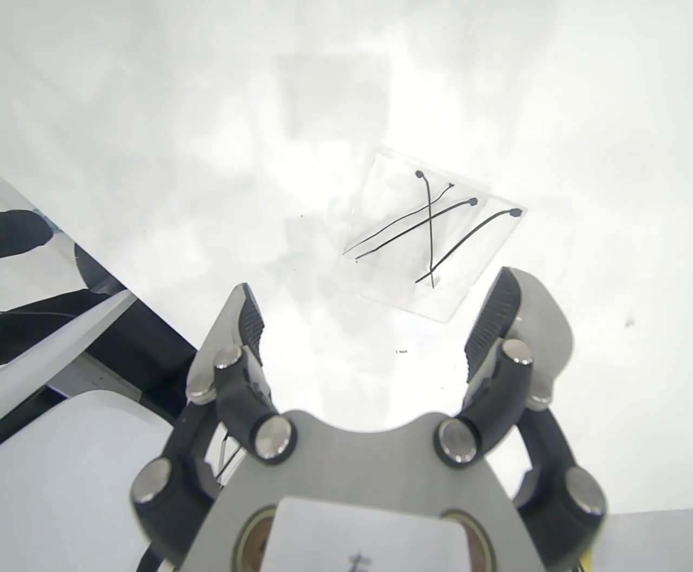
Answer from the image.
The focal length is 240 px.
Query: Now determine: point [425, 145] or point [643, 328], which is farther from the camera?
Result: point [643, 328]
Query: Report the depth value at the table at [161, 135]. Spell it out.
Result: sixteen centimetres
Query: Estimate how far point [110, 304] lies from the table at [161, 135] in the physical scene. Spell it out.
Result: forty-seven centimetres
